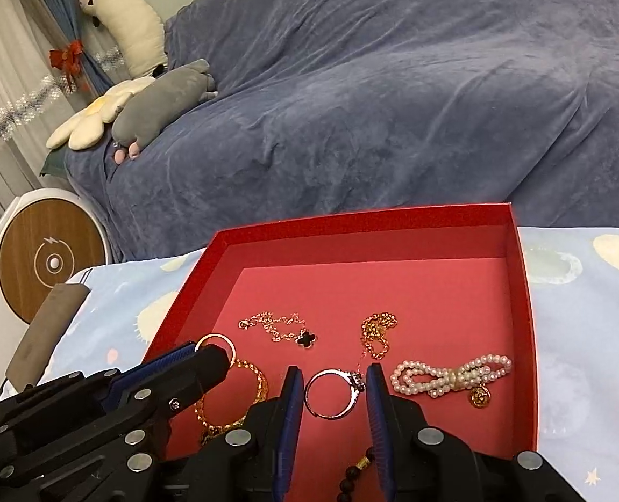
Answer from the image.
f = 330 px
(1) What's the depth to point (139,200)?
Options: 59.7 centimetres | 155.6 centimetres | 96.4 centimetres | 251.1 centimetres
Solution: 96.4 centimetres
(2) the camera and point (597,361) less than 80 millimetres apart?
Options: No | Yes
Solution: No
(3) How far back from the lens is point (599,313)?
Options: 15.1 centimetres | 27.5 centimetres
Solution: 15.1 centimetres
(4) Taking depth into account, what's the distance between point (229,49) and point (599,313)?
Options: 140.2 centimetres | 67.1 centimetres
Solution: 140.2 centimetres
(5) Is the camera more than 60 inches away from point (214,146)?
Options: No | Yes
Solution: No
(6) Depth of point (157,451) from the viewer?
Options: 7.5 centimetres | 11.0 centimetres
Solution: 7.5 centimetres
